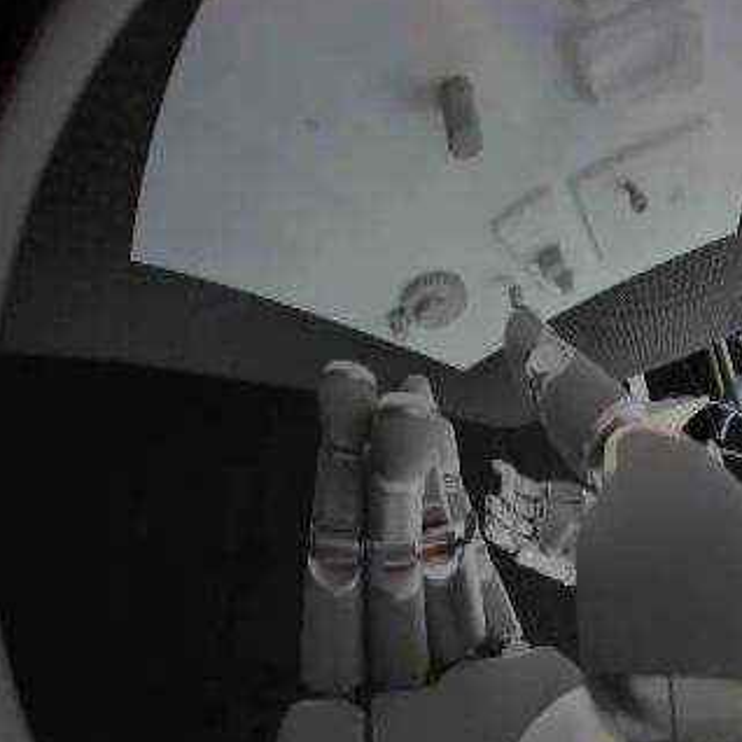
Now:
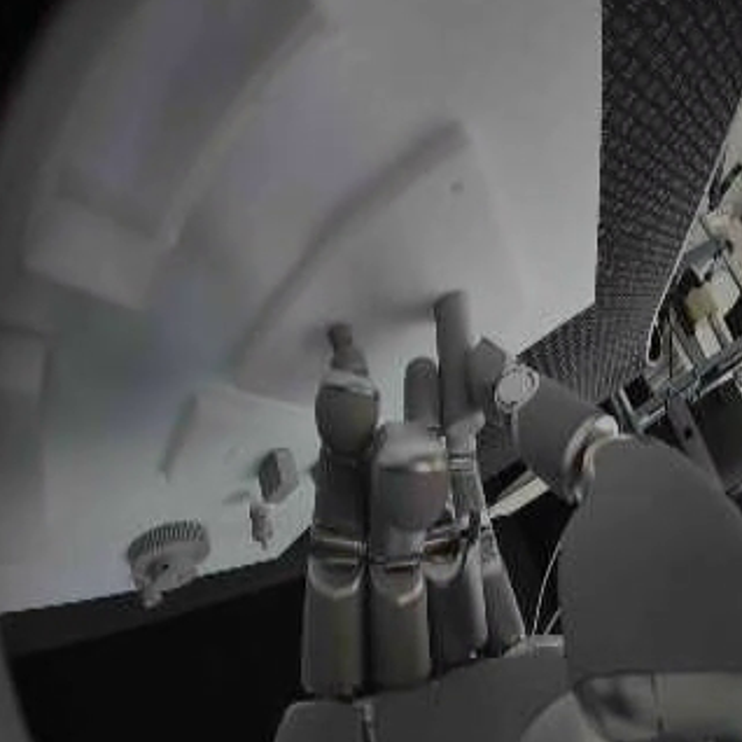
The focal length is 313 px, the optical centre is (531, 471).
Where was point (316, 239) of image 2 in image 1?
[642, 143]
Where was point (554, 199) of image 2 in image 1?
[729, 164]
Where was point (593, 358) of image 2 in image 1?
[722, 289]
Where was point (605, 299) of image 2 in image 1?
[740, 237]
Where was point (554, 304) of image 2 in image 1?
[713, 226]
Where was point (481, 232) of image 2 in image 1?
[698, 169]
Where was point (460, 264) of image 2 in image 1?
[684, 182]
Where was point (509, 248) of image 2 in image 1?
[704, 182]
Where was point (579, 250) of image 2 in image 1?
[734, 196]
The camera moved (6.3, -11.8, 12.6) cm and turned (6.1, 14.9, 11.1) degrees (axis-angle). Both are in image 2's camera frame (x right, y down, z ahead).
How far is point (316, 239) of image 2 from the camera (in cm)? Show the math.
Same point in image 1: (642, 143)
Lens distortion: too large to triangulate
Depth ≈ 7.4 cm
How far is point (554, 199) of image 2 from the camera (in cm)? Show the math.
Same point in image 1: (729, 164)
Lens distortion: too large to triangulate
Depth ≈ 11.9 cm
